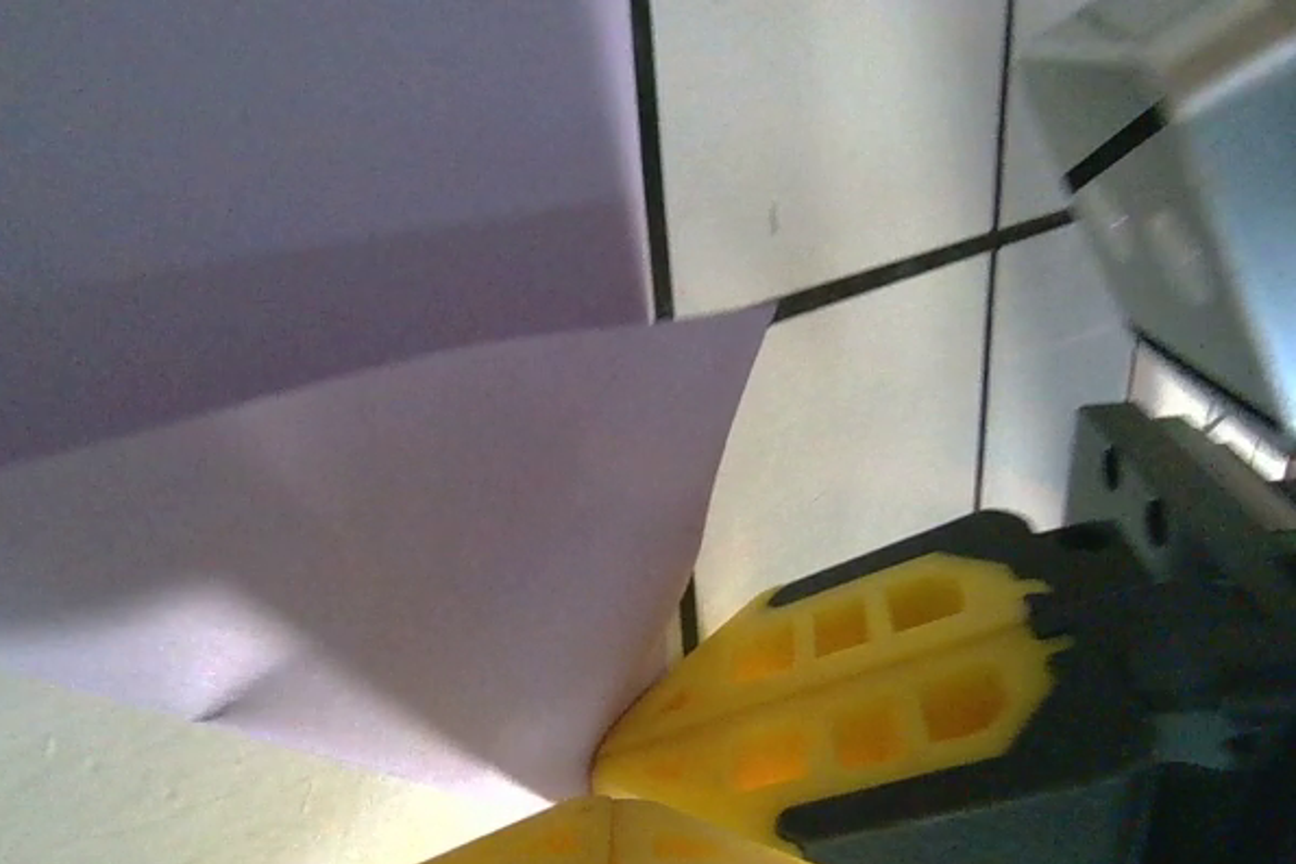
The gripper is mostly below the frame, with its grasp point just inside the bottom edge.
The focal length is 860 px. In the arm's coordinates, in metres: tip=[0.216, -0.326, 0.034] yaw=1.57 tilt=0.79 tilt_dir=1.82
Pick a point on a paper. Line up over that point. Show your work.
Paper: at (360, 545)
Going straight down, the gripper lands at: (472, 755)
Offset right in the image ≈ -0.013 m
Offset up in the image ≈ 0.031 m
Image right, in the arm's axes = (cos(yaw), sin(yaw)) = (cos(1.57), sin(1.57)) = (0.001, 1.000)
Image up, in the arm's axes = (-sin(yaw), cos(yaw)) = (-1.000, 0.001)
Move = offset right × image right + offset up × image up = -0.013 × (0.001, 1.000) + 0.031 × (-1.000, 0.001) = (-0.031, -0.013) m
New position = tip + move = (0.216, -0.326) + (-0.031, -0.013) = (0.185, -0.339) m
Length of the move = √((-0.031)² + (-0.013)²) = 0.034 m
Lined up already (within 0.02 m)? 0.034 ≥ 0.02, so no
